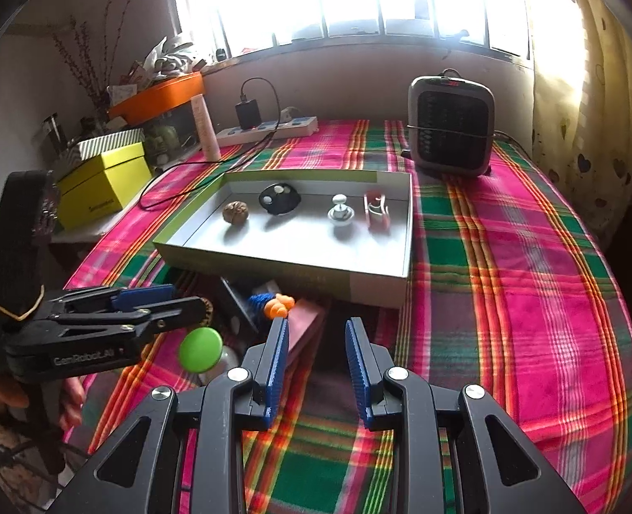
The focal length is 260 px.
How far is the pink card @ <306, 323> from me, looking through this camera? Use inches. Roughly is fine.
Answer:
Roughly 6 in from the viewpoint.
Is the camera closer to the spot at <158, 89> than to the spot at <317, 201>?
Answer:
nope
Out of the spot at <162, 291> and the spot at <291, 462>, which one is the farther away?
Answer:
Probably the spot at <162, 291>.
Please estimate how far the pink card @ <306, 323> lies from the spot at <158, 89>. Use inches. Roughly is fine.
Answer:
approx 25 in
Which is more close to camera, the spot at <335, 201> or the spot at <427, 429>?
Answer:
The spot at <427, 429>, it seems.
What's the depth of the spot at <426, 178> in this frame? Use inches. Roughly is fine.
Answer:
The spot at <426, 178> sits about 12 in away.
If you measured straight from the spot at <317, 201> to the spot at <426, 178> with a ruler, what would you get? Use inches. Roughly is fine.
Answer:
Best guess: 6 in.
